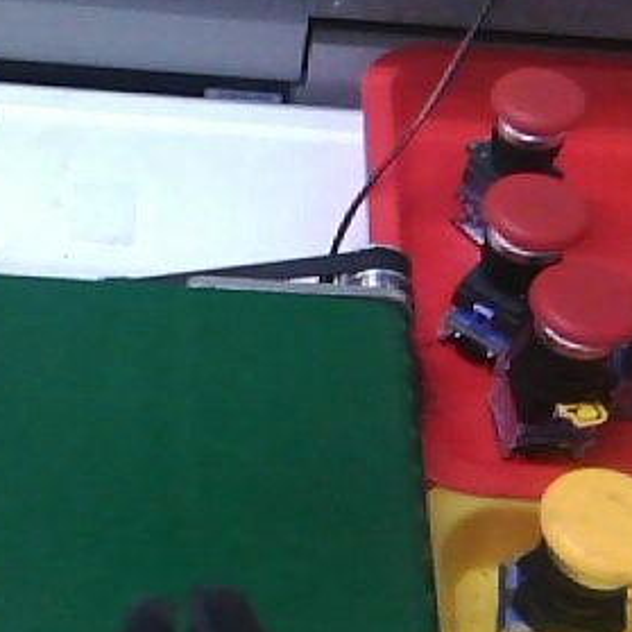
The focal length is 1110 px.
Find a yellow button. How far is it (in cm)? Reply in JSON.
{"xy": [605, 526], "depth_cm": 32.4}
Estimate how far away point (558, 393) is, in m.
0.399
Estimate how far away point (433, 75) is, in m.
0.530
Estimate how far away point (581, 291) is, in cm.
38.0
